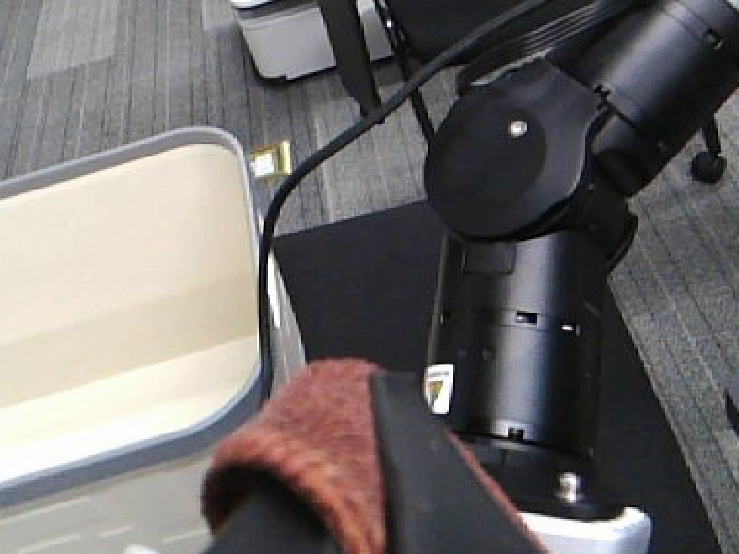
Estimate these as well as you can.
the surface at (704, 210) distance to camera: 68.6in
the surface at (96, 346) distance from lens: 30.1in
depth at the surface at (428, 59): 56.1in
the surface at (677, 12) vs the surface at (238, 317) nearer: The surface at (677, 12)
lens-to-surface at (611, 399) distance: 26.7in
